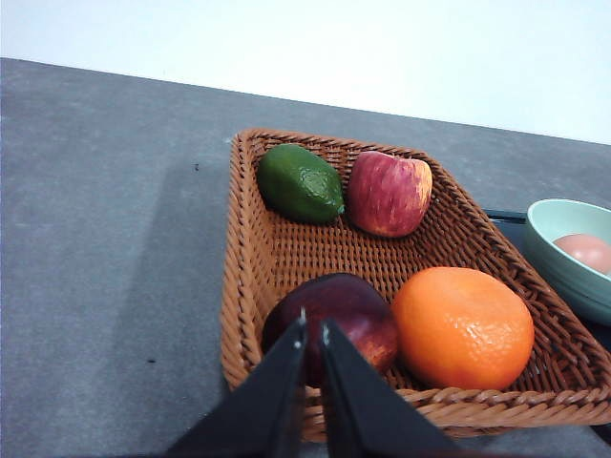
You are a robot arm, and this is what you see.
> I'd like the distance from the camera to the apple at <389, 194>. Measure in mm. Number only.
340
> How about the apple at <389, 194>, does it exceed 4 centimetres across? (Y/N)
Y.
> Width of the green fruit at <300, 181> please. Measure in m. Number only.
0.06
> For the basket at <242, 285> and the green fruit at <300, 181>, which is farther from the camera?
green fruit
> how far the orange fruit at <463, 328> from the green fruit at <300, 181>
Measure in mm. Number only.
179
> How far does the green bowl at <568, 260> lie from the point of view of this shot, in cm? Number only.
31
